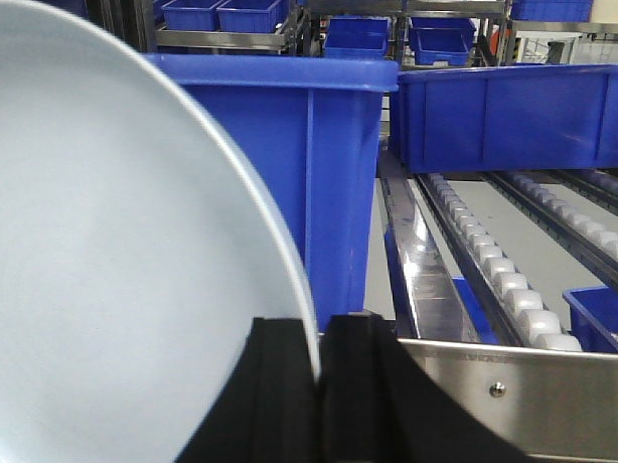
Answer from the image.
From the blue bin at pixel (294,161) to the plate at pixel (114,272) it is 14 centimeters.
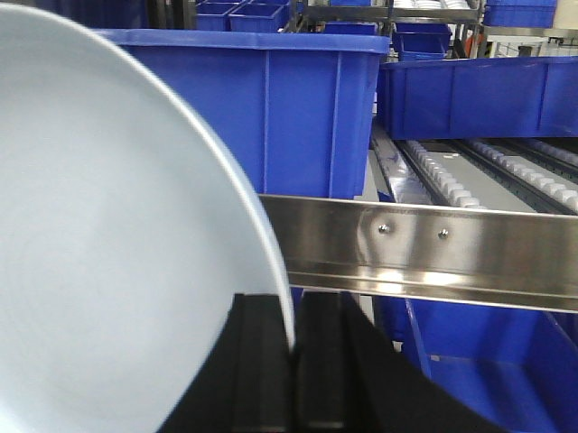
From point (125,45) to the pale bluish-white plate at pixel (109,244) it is 30 centimeters.
